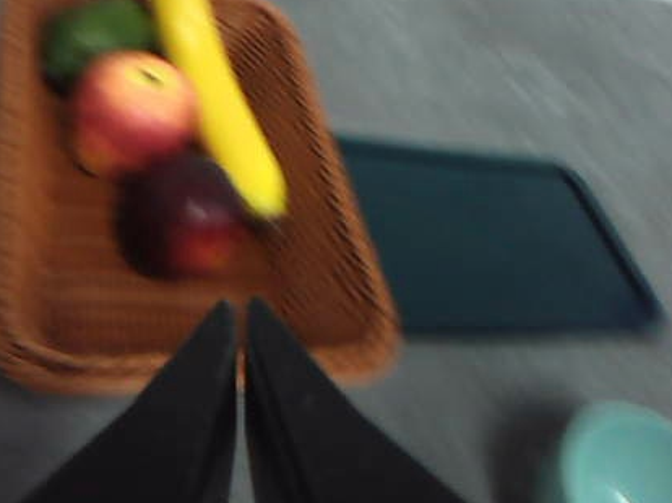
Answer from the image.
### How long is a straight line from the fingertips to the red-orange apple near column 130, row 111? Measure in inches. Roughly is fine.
roughly 11 inches

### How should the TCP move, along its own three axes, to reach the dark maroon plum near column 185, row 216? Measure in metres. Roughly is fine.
The fingertips will meet the dark maroon plum near column 185, row 216 after a gripper-frame move of 0.03 metres to the left, 0.09 metres down and 0.22 metres forward.

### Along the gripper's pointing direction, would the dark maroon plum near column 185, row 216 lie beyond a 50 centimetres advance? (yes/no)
No

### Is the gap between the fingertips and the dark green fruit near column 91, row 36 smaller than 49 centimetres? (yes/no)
Yes

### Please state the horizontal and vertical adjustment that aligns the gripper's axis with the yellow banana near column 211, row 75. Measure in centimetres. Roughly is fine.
The alignment correction needed for the yellow banana near column 211, row 75 in the end effector's frame is 2 centimetres to the left and 5 centimetres down.

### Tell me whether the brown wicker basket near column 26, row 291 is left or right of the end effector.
I'm going with left.

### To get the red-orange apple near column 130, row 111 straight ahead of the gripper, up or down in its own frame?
In gripper coordinates, pointing straight at the red-orange apple near column 130, row 111 requires the gripper to move down.

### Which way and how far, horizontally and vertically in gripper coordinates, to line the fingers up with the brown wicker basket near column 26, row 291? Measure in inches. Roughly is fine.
The gripper should go 4 inches to the left and 4 inches down.

